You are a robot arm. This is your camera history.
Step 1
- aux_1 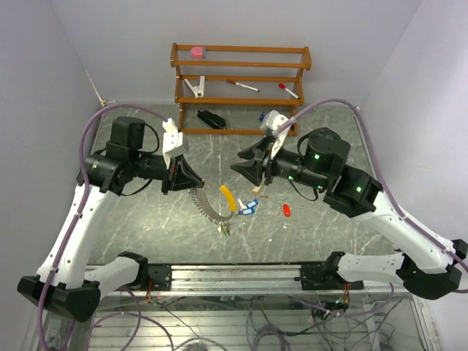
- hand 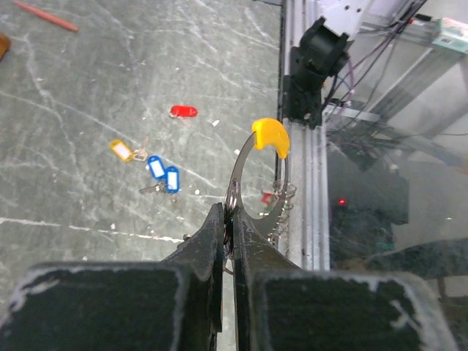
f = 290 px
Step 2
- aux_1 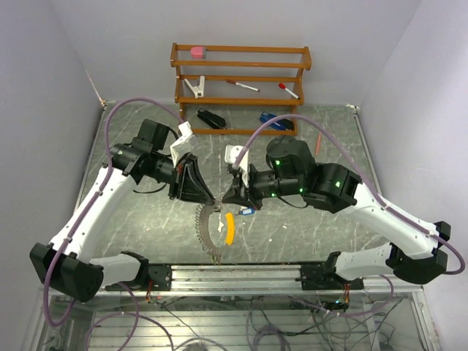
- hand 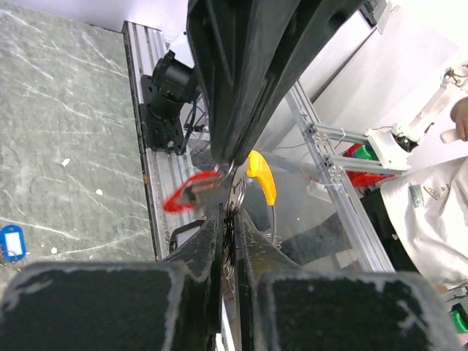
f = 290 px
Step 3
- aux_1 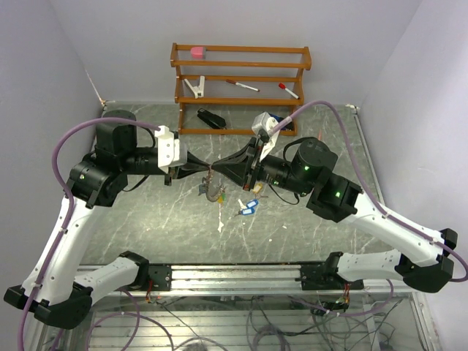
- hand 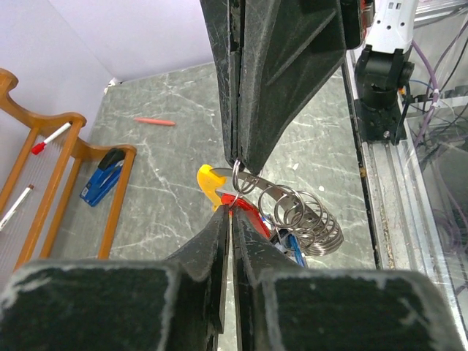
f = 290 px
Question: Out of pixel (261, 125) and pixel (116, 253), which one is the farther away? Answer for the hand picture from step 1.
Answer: Pixel (116, 253).

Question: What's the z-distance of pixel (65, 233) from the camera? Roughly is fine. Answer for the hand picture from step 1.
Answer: Approx. 43 cm.

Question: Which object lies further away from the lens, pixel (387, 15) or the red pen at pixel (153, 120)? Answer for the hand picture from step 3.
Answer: The red pen at pixel (153, 120).

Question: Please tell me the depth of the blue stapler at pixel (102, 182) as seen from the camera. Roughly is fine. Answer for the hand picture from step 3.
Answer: Approx. 69 cm.

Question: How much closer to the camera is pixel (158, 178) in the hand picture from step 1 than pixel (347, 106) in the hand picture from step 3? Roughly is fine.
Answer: 14 cm.

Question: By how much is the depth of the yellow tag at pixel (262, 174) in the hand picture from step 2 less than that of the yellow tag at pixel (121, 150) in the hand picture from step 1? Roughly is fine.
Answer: 29 cm.

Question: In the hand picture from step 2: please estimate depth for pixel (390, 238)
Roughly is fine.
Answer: Approx. 94 cm.

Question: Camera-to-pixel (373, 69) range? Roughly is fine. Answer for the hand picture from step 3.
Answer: Approx. 48 cm.

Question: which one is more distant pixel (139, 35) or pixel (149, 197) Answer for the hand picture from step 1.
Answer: Pixel (139, 35).

